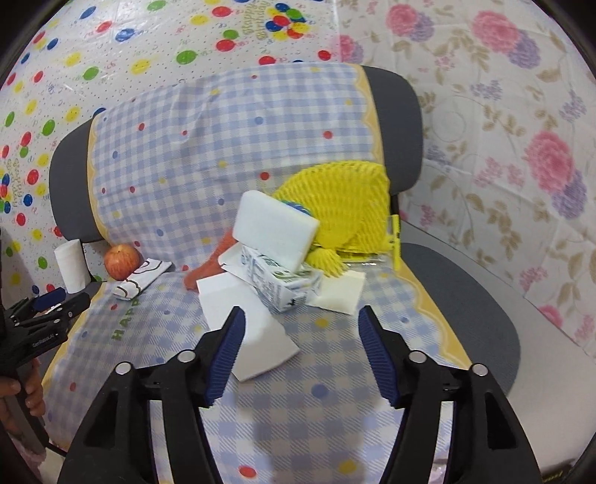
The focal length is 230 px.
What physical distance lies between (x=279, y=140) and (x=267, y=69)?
0.150 m

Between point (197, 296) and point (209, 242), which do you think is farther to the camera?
point (209, 242)

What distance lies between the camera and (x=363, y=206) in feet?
0.860

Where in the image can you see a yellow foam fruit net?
(346,208)

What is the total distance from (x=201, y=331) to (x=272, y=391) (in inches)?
4.29

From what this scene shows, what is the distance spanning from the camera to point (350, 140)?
353 mm

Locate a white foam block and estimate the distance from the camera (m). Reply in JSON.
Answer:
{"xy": [275, 232], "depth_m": 0.280}

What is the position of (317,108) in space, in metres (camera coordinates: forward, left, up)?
(0.335, -0.029, 0.247)

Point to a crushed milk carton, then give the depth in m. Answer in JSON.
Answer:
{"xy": [282, 285], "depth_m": 0.246}

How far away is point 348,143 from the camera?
354 mm

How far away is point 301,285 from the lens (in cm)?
26.4

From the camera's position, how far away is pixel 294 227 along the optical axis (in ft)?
0.884

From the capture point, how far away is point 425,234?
534 mm

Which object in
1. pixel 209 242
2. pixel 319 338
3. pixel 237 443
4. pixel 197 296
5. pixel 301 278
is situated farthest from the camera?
pixel 209 242

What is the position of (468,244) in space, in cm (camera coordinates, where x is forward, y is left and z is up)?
(41.9, -38.1, 2.1)

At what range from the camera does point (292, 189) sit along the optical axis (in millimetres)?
291

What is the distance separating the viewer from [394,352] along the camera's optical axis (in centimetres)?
7.8

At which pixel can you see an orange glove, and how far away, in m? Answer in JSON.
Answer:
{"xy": [209, 269], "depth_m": 0.334}

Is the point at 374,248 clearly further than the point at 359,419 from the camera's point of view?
Yes

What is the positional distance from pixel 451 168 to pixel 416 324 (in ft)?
1.227

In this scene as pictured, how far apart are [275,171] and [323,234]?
0.478 feet
